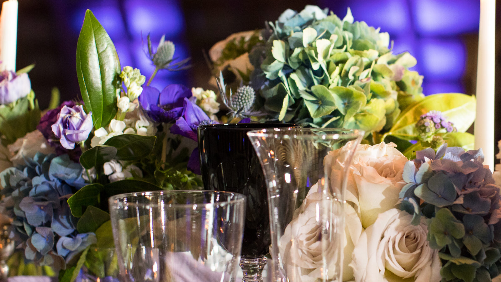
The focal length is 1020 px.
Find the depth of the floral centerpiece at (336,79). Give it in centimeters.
approx. 100.8 cm
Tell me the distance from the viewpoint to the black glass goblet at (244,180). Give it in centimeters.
approx. 86.2 cm
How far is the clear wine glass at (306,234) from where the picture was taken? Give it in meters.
approx. 0.789 m
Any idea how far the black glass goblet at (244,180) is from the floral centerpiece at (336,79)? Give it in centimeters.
approx. 18.7 cm
